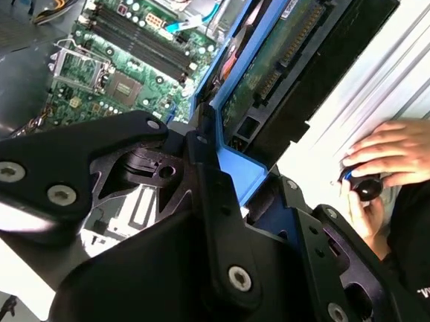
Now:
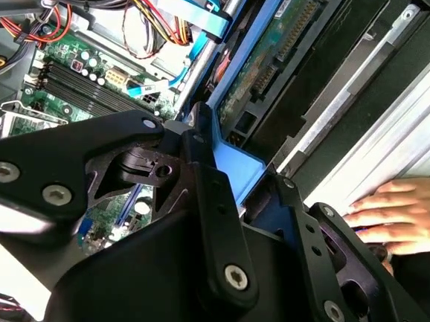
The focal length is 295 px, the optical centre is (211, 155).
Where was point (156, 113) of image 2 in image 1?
[187, 53]
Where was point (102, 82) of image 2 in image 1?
[142, 24]
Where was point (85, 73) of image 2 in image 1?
[129, 15]
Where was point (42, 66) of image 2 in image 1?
[94, 8]
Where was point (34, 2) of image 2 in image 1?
out of view
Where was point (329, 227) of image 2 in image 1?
on the gripper
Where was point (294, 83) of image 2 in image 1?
moved
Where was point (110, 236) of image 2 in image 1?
hidden
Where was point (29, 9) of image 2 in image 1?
out of view
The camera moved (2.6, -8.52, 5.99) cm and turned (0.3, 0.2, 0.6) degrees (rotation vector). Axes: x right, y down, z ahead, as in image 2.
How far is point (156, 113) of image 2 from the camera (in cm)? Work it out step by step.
Match in image 1: (187, 53)
Lens distortion: small
Corrected for the turn = (187, 53) rotated by (-0.3, -0.2, -0.6) degrees = (185, 55)
Shift in y = 55 − 113 = -58 px
Pixels from centre = 55 − 155 = -100 px
Depth = (focal length × move down − pixels from centre × move ahead) ÷ shift = (295 × (-8.52) − (-100) × 5.99) ÷ (-58) = (-2513.4 − (-599)) ÷ (-58) = -1914.4 ÷ (-58) = 33.0 cm
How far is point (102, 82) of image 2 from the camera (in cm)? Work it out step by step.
Match in image 1: (142, 24)
Lens distortion: small
Corrected for the turn = (142, 24) rotated by (-0.3, -0.2, -0.6) degrees = (140, 26)
Shift in y = 26 − 82 = -56 px
Pixels from centre = 26 − 155 = -129 px
Depth = (focal length × move down − pixels from centre × move ahead) ÷ shift = (295 × (-8.52) − (-129) × 5.99) ÷ (-56) = (-2513.4 − (-772.71)) ÷ (-56) = -1740.69 ÷ (-56) = 31.1 cm
